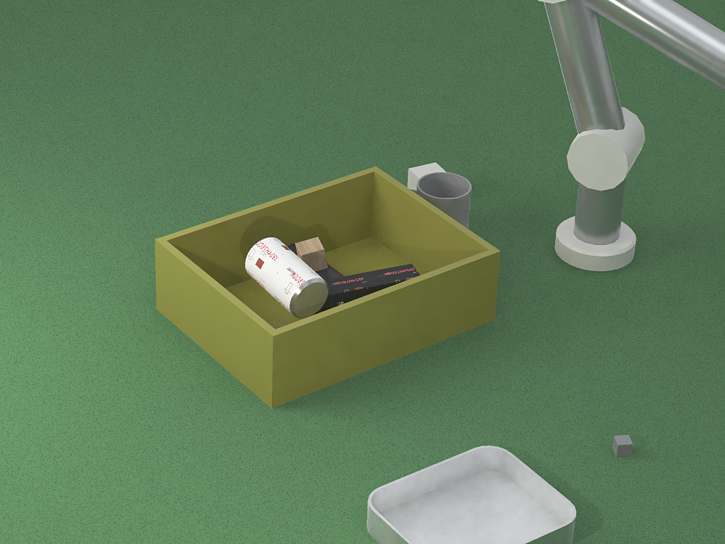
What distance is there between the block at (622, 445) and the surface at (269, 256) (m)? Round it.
0.6 metres
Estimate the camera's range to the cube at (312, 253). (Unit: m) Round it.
3.0 metres
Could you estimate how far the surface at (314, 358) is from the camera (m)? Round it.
2.8 metres
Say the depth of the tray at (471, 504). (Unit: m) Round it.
2.6 metres
